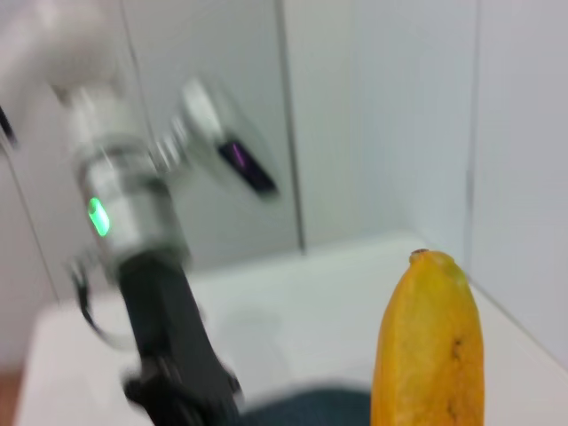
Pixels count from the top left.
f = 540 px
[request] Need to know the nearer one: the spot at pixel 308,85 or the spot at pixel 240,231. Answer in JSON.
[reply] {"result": "spot at pixel 308,85"}
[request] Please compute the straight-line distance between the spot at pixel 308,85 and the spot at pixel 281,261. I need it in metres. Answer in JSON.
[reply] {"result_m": 0.49}
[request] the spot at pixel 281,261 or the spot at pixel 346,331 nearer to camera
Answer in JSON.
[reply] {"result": "spot at pixel 346,331"}
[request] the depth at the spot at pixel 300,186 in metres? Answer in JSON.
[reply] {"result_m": 1.50}
